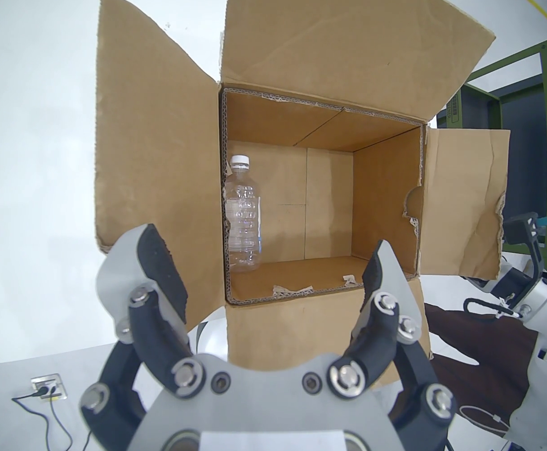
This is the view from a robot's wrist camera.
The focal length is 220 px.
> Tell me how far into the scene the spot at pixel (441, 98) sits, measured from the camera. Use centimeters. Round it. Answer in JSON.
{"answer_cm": 27}
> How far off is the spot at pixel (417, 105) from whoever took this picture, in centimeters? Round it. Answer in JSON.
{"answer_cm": 28}
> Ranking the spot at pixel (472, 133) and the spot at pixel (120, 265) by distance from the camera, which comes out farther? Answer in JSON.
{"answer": "spot at pixel (472, 133)"}
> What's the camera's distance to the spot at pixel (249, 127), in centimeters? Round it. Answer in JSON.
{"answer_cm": 32}
